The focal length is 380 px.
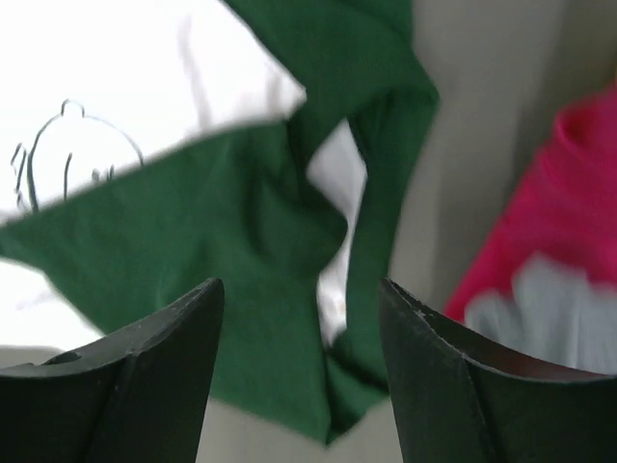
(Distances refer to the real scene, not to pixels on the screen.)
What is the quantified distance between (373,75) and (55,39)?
0.658ft

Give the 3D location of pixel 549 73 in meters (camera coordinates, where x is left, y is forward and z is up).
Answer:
(-0.119, 0.187, 0.080)

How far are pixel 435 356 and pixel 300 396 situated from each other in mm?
189

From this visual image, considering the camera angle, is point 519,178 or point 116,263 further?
point 116,263

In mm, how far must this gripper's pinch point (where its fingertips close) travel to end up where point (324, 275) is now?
84

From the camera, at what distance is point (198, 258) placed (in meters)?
0.24

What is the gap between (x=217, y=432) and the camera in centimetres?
28.1

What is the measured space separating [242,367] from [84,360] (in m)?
0.19

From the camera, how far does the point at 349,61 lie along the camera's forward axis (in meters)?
0.20

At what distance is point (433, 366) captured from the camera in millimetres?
85

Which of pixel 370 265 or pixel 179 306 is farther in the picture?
pixel 370 265

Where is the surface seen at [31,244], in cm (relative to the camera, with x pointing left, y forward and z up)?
(19.7, 26.1, -0.7)

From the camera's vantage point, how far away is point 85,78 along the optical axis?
23.6 cm

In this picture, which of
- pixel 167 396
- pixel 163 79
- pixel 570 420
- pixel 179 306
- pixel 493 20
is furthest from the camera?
pixel 163 79

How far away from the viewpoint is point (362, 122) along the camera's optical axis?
8.24 inches

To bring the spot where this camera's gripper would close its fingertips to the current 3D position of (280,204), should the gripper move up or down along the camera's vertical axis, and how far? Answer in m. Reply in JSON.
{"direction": "up", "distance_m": 0.038}

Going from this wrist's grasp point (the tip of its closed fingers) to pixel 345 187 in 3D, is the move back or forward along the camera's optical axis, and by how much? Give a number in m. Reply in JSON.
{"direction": "forward", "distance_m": 0.070}

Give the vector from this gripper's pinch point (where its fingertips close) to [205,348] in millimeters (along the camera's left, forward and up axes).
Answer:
(30, -28, -17)

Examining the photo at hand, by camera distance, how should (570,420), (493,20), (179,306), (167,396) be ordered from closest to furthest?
1. (570,420)
2. (167,396)
3. (179,306)
4. (493,20)

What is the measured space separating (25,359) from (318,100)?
0.30 metres

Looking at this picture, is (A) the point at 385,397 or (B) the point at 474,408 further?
(A) the point at 385,397

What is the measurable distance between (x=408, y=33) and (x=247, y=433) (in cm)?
28.1

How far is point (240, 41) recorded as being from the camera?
0.21 metres

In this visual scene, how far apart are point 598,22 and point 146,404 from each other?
24.0 centimetres

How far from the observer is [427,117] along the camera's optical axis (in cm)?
20.2

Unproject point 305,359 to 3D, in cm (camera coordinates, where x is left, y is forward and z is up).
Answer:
(0.4, 24.5, -8.1)

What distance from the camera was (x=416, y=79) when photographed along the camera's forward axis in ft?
0.65
